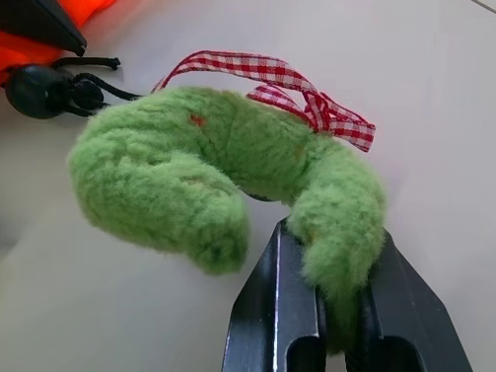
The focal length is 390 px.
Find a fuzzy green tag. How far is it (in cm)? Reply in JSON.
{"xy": [221, 178], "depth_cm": 7.5}
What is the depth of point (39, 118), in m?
0.13
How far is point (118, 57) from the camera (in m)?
0.15
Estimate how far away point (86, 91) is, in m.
0.13
